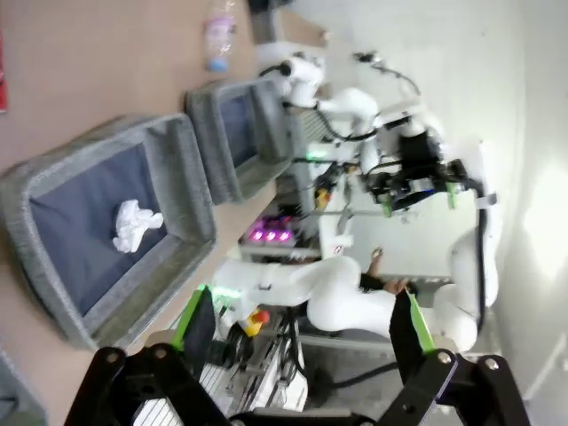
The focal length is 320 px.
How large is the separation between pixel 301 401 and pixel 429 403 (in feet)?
5.23

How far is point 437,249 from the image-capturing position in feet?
11.10

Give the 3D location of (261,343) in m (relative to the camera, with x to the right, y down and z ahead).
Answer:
(-0.099, 0.461, 1.125)

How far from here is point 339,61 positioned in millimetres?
2918

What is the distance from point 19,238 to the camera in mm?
219

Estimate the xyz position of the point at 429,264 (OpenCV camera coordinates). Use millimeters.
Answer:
(1658, 539, 3501)

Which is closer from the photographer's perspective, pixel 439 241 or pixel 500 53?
pixel 500 53

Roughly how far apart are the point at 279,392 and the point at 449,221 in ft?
9.28

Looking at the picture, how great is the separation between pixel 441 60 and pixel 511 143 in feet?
3.50

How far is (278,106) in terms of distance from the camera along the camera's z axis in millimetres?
768

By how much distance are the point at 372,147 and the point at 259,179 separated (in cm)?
113.2

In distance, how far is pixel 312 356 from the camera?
11.490ft

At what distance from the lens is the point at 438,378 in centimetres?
8.3

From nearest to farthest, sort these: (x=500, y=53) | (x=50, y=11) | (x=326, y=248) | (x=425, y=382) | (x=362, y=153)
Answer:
(x=425, y=382) < (x=50, y=11) < (x=362, y=153) < (x=326, y=248) < (x=500, y=53)

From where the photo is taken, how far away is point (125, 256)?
41.1cm

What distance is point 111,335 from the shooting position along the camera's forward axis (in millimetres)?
337

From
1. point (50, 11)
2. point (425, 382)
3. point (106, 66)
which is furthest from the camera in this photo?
point (106, 66)

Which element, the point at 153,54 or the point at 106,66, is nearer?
the point at 106,66

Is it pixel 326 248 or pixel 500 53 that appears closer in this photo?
pixel 326 248

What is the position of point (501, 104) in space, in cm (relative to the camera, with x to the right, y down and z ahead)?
(204.7, -108.9, 247.6)

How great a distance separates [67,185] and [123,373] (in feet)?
1.05

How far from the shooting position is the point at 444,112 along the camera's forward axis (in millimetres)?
2764

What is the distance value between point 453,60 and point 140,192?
3.09m
